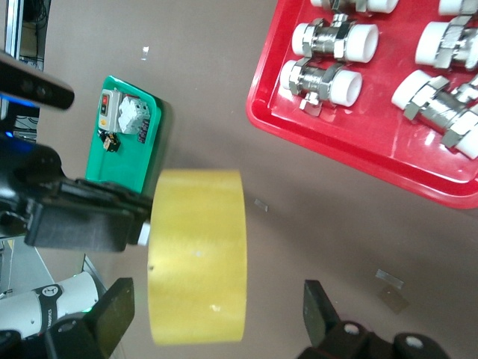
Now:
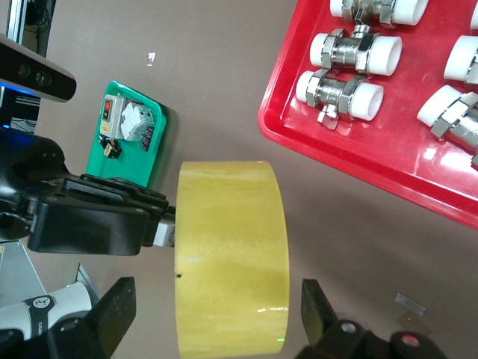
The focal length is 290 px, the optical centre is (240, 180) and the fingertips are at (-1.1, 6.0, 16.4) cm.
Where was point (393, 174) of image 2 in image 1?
[373, 157]
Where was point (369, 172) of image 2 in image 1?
[351, 156]
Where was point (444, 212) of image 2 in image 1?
[419, 192]
